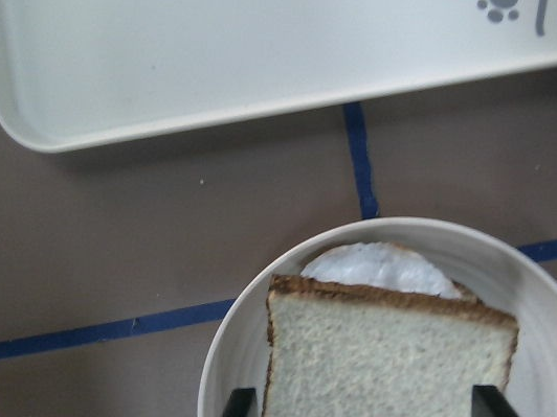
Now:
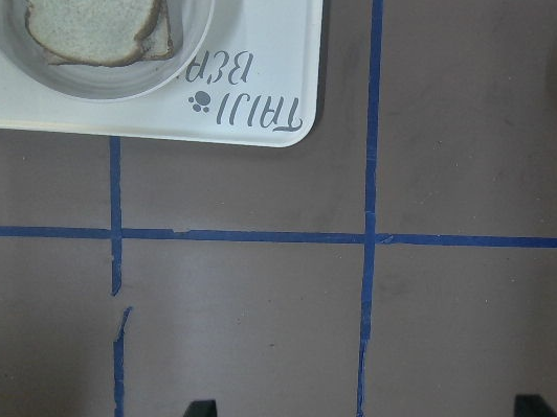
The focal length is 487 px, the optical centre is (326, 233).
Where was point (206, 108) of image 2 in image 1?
[514, 11]
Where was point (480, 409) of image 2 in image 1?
out of view
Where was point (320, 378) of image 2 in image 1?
out of view
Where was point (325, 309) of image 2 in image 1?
out of view
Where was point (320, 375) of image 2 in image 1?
out of view
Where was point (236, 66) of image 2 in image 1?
out of view
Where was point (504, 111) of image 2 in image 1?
out of view
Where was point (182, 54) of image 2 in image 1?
out of view
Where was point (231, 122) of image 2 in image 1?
out of view
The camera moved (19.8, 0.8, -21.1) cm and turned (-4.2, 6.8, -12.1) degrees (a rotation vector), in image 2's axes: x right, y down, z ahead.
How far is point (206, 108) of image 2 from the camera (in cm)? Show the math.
Same point in image 1: (514, 11)
Lens distortion: small
Without the rotation = (514, 11) rotated by (4.2, -6.8, 12.1) degrees = (500, 16)
Parallax in x = 500 − 206 = 294 px
Pixels from centre = 500 − 326 = 174 px
Depth = (focal length × move right − pixels from centre × move ahead) / parallax = (487 × 19.8 − 174 × (-21.1)) / 294 = (9642.6 − (-3671.4)) / 294 = 13314 / 294 = 45.3 cm
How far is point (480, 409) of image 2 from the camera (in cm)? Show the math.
Same point in image 1: out of view, so can't triangulate
Depth ≈ 49.0 cm
